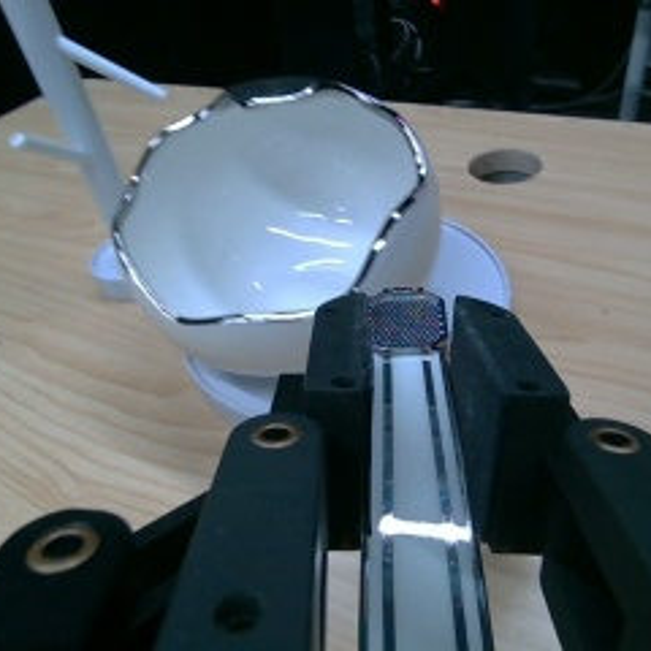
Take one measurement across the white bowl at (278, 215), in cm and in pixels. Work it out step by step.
True size ~ 12.5 cm
Opposite edges: (150, 310), (406, 123)
Size in pixels = sqrt((406 - 150)**2 + (310 - 123)**2) = 317 px
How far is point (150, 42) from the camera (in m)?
1.26
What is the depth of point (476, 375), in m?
0.09
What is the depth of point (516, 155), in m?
0.42
